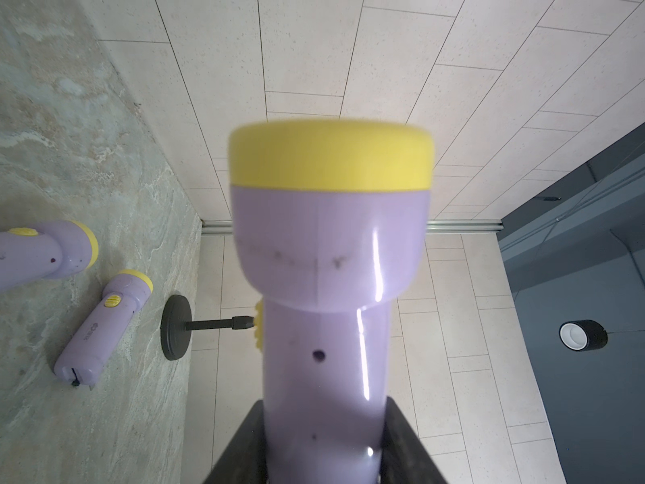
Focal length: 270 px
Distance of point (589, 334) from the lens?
about 161.2 centimetres
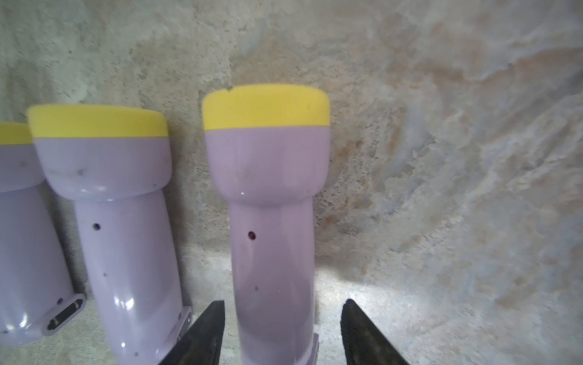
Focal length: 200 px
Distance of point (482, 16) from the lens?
about 7.6 centimetres
